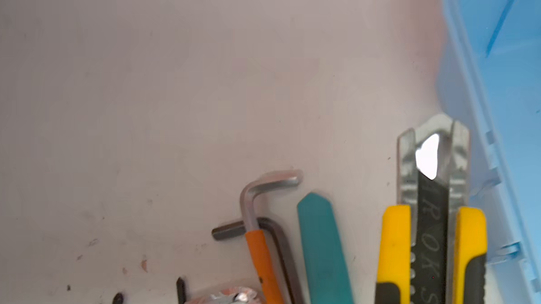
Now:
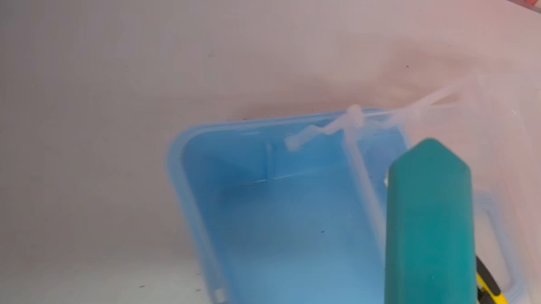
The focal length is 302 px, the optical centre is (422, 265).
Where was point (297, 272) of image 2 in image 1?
[514, 153]
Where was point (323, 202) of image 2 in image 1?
[539, 79]
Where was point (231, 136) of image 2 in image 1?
out of view
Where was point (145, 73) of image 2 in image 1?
out of view
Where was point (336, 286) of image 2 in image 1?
out of view
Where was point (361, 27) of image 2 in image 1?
out of view
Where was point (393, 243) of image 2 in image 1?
moved
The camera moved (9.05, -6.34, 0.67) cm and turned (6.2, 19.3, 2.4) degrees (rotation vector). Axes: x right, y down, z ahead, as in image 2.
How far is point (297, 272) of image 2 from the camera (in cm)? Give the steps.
In image 1: (514, 153)
Lens distortion: small, but non-square pixels can throw off triangulation
Depth ≈ 25.5 cm
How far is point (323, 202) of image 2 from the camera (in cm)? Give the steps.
In image 1: (539, 79)
Lens distortion: small, but non-square pixels can throw off triangulation
Depth ≈ 27.4 cm
